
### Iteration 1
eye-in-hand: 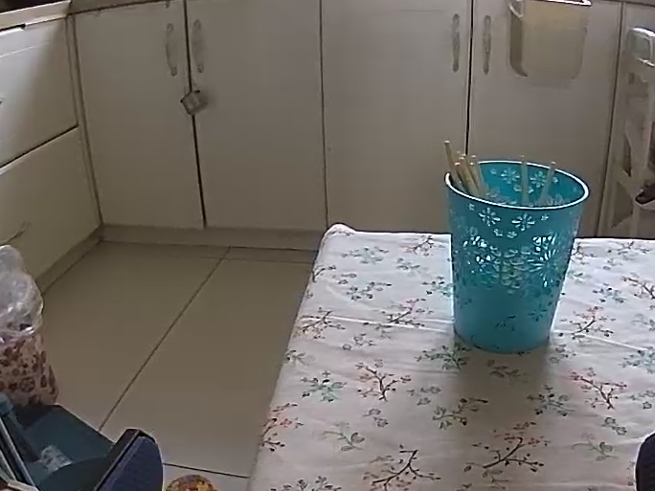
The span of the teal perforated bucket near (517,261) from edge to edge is 4 in.
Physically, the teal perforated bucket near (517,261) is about 8 in in length.

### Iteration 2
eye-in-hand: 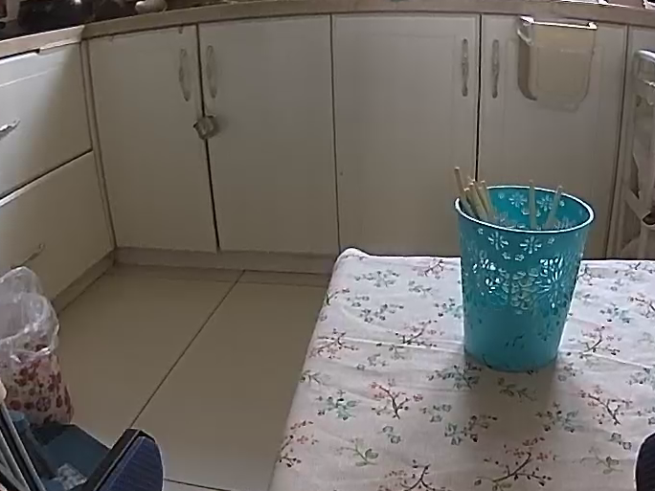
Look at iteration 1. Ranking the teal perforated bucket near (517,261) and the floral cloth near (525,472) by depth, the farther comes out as the teal perforated bucket.
